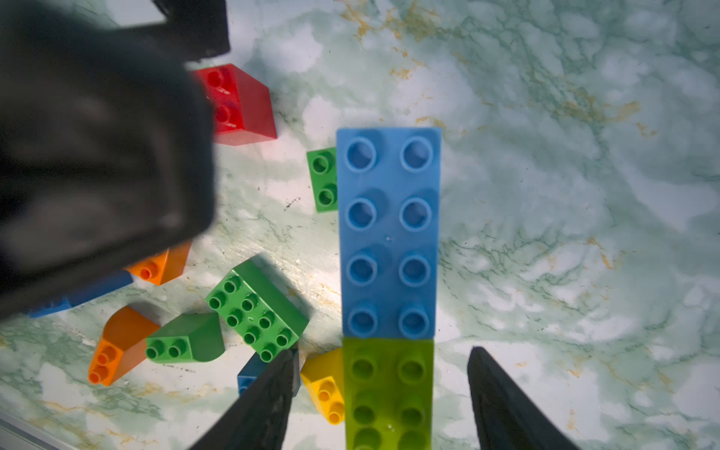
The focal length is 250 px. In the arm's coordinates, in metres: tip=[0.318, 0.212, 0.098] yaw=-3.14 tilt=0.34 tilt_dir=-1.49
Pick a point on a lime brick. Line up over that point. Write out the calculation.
Lime brick: pixel (388, 366)
Going straight down, the gripper lands at: (375, 363)
Offset right in the picture ≈ 0.005 m
Offset up in the picture ≈ 0.007 m
Picture right, in the arm's axes = (cos(yaw), sin(yaw)) = (cos(-3.14), sin(-3.14)) = (-1.000, -0.002)
Picture up, in the arm's axes = (-sin(yaw), cos(yaw)) = (0.002, -1.000)
Move = offset right × picture right + offset up × picture up = 0.005 × (-1.000, -0.002) + 0.007 × (0.002, -1.000) = (-0.005, -0.007) m
Target = tip + move = (0.318, 0.212) + (-0.005, -0.007) = (0.313, 0.205) m
Length of the move = √((-0.005)² + (-0.007)²) = 0.009 m
Lined up before moving (within 0.02 m)? 0.009 < 0.02, so yes
